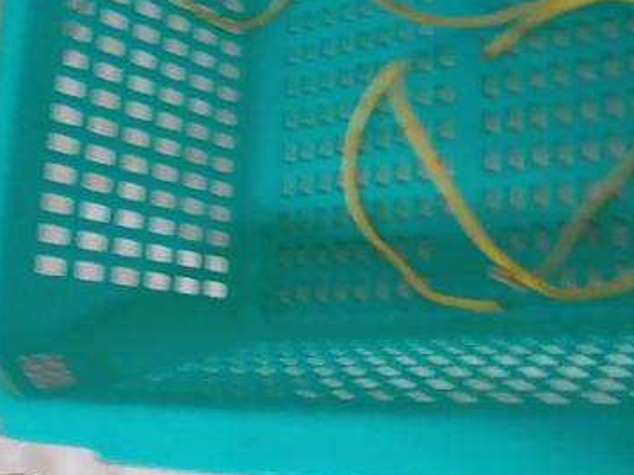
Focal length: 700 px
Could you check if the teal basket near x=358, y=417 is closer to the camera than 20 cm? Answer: Yes
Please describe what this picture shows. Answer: The picture shows a slightly blurry view of a teal perforated basket with several thin, yellow, cord-like strands inside it.
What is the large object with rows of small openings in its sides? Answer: It is a basket.
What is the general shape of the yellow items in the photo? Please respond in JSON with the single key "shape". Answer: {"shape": "long, thin and curved"}
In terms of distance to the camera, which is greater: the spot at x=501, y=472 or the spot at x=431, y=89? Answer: spot at x=431, y=89
